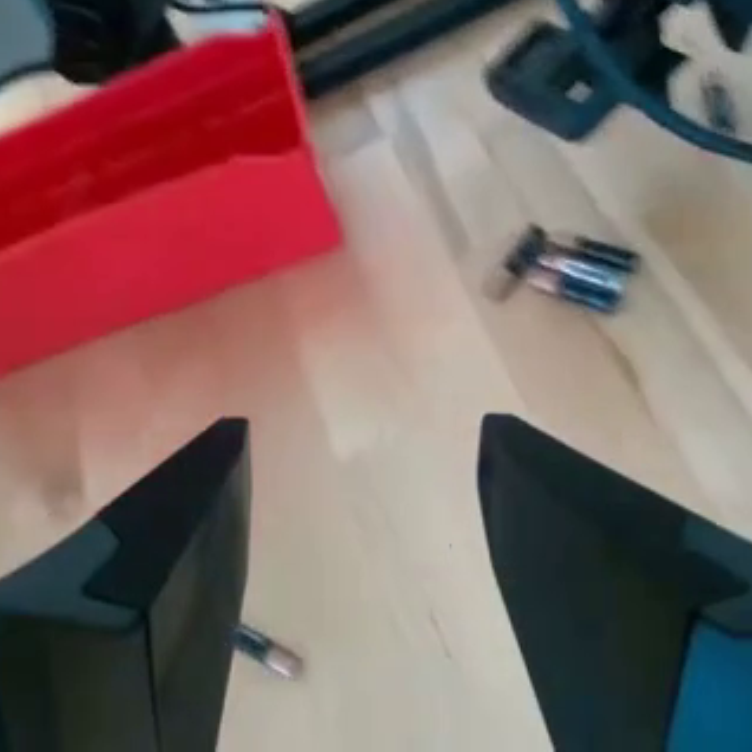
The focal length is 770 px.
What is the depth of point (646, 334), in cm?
35.7
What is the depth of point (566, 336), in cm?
37.1
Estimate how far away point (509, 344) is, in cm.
38.0
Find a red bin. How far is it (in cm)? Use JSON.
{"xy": [145, 199], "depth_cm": 37.5}
